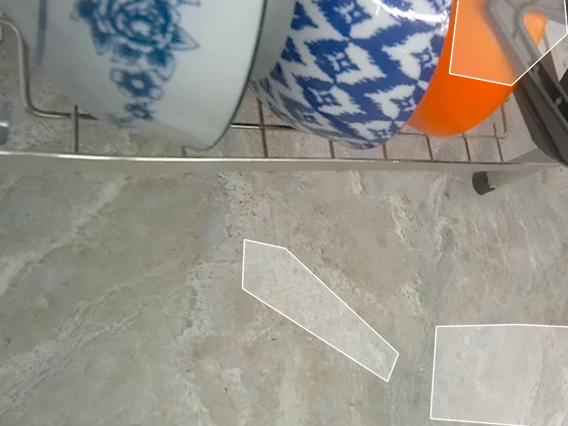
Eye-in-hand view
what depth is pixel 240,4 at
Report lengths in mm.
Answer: 128 mm
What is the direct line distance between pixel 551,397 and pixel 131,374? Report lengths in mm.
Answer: 286 mm
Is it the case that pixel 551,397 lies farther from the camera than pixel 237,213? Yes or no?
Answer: yes
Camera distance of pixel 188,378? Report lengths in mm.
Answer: 249 mm
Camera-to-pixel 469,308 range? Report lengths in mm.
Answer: 346 mm
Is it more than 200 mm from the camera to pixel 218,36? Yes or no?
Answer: no
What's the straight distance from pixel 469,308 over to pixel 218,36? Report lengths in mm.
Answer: 272 mm
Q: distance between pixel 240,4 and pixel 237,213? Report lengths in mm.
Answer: 153 mm
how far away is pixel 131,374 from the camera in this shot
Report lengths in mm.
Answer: 239 mm
